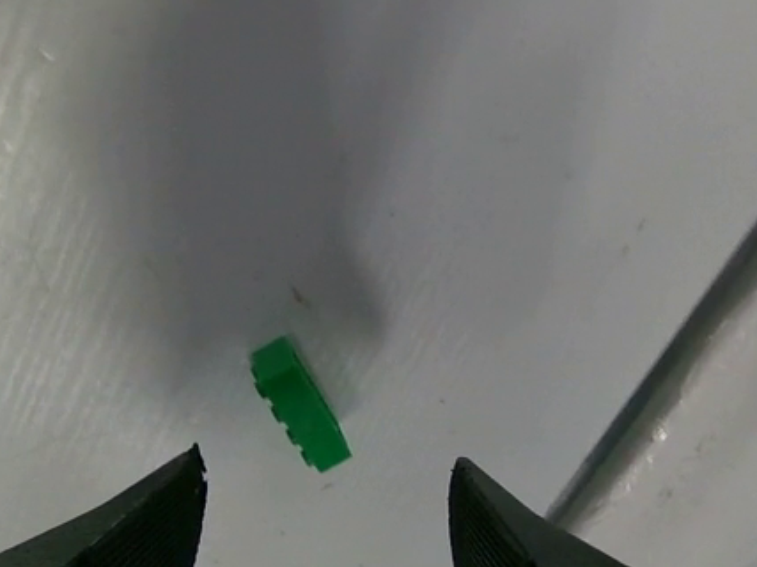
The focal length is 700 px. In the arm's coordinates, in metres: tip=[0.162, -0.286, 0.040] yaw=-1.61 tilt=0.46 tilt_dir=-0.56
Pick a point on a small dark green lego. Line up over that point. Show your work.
Small dark green lego: pixel (300, 404)
Spot straight below the gripper: (305, 415)
Error right in the picture ≈ -0.001 m
Error up in the picture ≈ 0.003 m
Picture right, in the arm's axes = (cos(yaw), sin(yaw)) = (cos(-1.61), sin(-1.61)) = (-0.039, -0.999)
Picture up, in the arm's axes = (-sin(yaw), cos(yaw)) = (0.999, -0.039)
Move = error right × picture right + error up × picture up = -0.001 × (-0.039, -0.999) + 0.003 × (0.999, -0.039) = (0.003, 0.001) m
Goal = tip + move = (0.162, -0.286) + (0.003, 0.001) = (0.165, -0.285) m
Length of the move = √(0.003² + 0.001²) = 0.003 m
Lined up already (within 0.02 m)? 0.003 < 0.02, so yes
